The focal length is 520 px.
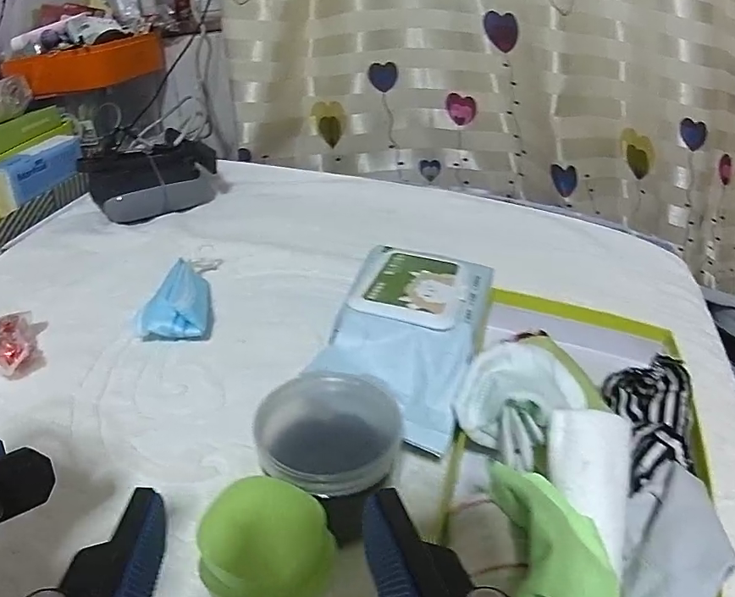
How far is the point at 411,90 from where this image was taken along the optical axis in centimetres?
73.0

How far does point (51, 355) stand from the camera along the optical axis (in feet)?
1.16

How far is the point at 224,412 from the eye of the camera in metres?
0.32

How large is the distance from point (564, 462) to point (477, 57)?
65.6 cm

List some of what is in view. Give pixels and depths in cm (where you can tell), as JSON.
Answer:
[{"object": "red wrapper", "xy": [12, 344], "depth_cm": 33.0}, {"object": "lime-rimmed tray", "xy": [707, 472]}, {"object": "heart-patterned curtain", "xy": [560, 13], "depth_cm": 59.2}, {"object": "clear plastic tub", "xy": [327, 433]}, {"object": "blue face mask", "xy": [178, 311], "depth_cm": 36.5}, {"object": "green rolled sock", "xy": [263, 556], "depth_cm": 17.4}]

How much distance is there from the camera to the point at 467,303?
1.031 ft

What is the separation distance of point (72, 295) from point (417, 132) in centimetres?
54.2

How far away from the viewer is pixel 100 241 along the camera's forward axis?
20.34 inches

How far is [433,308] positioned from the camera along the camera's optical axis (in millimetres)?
296

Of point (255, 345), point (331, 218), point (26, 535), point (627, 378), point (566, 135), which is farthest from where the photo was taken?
point (566, 135)

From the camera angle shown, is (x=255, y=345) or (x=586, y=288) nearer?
(x=255, y=345)

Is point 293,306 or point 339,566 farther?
point 293,306

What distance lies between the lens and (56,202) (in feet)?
2.05

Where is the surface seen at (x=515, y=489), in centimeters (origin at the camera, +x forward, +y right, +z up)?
(20.1, 6.4, -7.6)

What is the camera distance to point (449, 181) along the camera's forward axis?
0.81 m

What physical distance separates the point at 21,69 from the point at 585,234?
3.040 feet

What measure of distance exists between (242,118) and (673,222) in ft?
2.21

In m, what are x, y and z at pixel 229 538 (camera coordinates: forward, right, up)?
(0.179, -0.050, -0.091)
